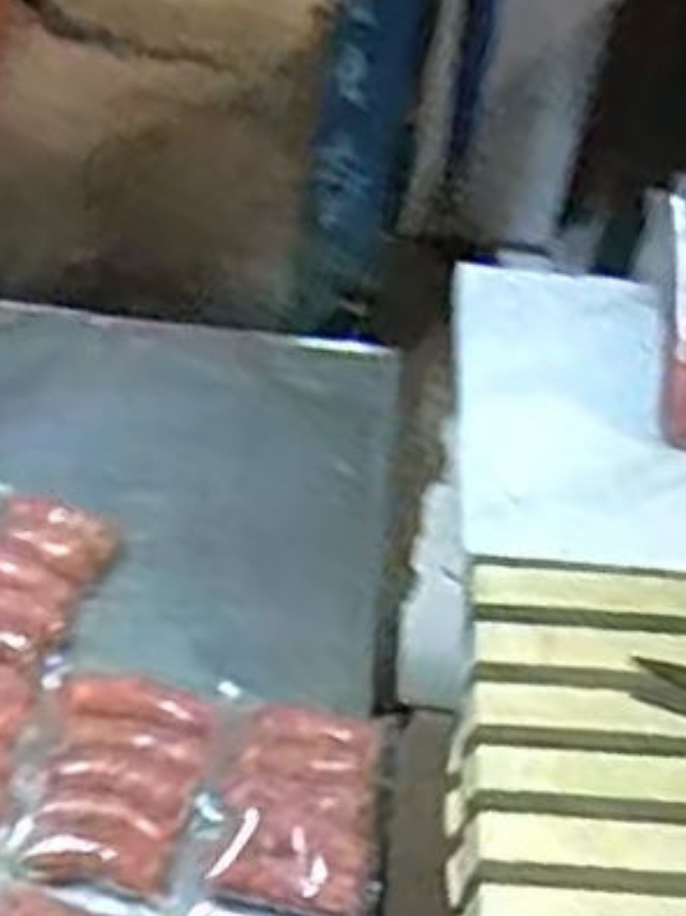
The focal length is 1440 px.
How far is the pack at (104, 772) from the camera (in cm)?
82.3
